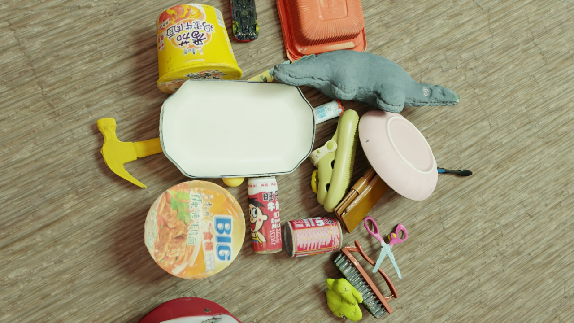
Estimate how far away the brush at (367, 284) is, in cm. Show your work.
Edges: (344, 246), (391, 313)
Physical size parallel to the image plane ≈ 15.3 cm
Apparent size = √((391 - 344)² + (313 - 246)²) = 82 px
Focal length ≈ 410 px
Distance from the camera = focal length · physical size / apparent size = 410 · 15.3 / 82 = 76.5 cm
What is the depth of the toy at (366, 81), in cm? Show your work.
Edges: (280, 63), (453, 105)
Physical size parallel to the image plane ≈ 31.8 cm
Apparent size = √((453 - 280)² + (105 - 63)²) = 178 px
Distance from the camera = focal length · physical size / apparent size = 410 · 31.8 / 178 = 73.2 cm
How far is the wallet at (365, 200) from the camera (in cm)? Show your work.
Edges: (381, 179), (341, 226)
Physical size parallel to the image plane ≈ 11.4 cm
Apparent size = √((381 - 341)² + (226 - 179)²) = 62 px
Distance from the camera = focal length · physical size / apparent size = 410 · 11.4 / 62 = 75.4 cm
